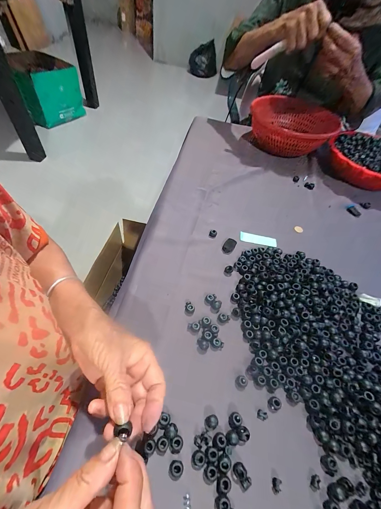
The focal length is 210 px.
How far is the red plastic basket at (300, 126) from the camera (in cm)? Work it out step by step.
Endpoints: (251, 126), (341, 126)
Physical size: about 29.2 cm
Apparent size = 341 - 251 = 90 px
Distance = focal length * physical size / apparent size = 210 * 29.2 / 90 = 68.1 cm
